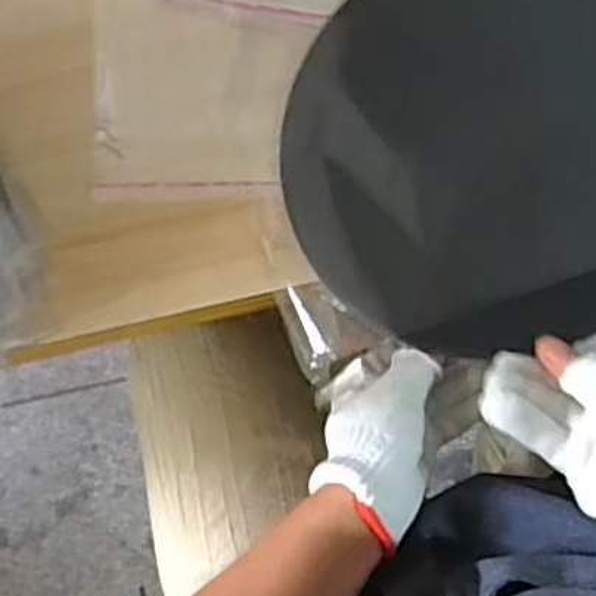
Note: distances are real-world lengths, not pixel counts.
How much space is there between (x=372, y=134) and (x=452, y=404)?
6.74 inches

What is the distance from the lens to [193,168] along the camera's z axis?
20.92 inches

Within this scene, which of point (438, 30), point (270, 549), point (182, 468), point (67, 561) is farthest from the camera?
point (67, 561)

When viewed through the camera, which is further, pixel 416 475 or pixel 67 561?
pixel 67 561

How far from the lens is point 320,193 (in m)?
0.522

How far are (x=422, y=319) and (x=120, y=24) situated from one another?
0.259 m

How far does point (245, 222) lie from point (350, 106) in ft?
0.308

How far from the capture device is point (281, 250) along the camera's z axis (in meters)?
0.521

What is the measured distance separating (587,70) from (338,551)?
0.310m

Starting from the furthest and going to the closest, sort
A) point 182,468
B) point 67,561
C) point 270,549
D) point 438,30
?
point 67,561 → point 182,468 → point 438,30 → point 270,549

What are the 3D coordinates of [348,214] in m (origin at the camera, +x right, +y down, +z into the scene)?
(0.031, -0.050, 0.520)

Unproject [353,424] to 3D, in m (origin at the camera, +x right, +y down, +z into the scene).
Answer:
(0.031, 0.070, 0.470)

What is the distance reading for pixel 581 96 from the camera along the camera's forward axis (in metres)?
0.497

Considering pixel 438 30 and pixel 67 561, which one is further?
pixel 67 561

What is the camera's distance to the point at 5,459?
136.9cm

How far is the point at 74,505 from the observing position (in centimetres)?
135.8

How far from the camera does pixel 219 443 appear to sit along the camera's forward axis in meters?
0.575

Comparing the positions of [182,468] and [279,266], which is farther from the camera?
[182,468]

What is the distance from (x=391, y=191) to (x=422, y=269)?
2.04 inches

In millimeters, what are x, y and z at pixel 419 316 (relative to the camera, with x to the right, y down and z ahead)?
(73, 11, 504)

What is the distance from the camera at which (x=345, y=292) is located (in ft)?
1.686

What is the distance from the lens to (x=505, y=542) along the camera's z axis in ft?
1.538

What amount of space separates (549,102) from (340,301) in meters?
0.170
